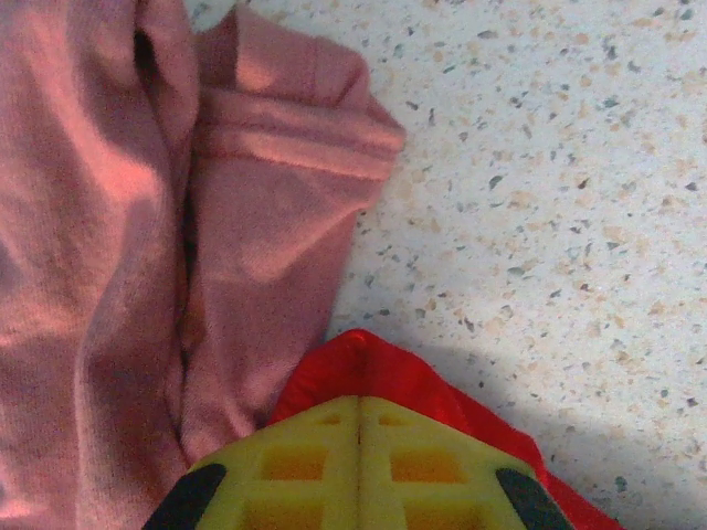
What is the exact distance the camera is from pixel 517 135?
4.64 inches

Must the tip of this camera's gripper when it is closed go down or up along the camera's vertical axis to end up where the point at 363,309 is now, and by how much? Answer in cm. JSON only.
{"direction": "up", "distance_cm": 2.1}

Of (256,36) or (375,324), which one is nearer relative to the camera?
(256,36)

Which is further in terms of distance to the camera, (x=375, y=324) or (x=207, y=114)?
(x=375, y=324)

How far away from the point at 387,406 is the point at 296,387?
3.2cm

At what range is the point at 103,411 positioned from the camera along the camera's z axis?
0.09 m

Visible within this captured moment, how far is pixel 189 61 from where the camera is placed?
3.62 inches

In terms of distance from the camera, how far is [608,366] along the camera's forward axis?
118mm

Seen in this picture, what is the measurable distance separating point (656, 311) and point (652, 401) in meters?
0.03

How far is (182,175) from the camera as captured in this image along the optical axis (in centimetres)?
9.8

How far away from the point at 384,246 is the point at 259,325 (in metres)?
0.04

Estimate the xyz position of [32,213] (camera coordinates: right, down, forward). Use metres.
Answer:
(-0.066, -0.010, 0.088)

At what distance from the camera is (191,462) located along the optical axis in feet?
0.36

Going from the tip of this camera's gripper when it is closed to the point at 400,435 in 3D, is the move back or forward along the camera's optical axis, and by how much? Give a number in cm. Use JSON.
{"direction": "back", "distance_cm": 2.0}

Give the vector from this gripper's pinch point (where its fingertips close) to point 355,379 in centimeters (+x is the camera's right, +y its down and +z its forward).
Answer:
(-0.1, -0.6, 1.2)

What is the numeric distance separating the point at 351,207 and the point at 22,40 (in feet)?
0.24

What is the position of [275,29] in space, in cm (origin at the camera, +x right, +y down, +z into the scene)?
(-1.9, -5.8, 10.6)

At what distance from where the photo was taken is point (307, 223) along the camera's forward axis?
0.341 feet

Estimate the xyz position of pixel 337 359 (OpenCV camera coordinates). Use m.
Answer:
(-0.004, 0.024, 0.109)

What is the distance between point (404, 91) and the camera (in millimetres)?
120

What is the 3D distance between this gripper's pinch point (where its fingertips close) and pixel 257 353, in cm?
3.4

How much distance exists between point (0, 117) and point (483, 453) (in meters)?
0.11

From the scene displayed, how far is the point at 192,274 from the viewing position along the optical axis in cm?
10.5

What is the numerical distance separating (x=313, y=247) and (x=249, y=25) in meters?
0.06
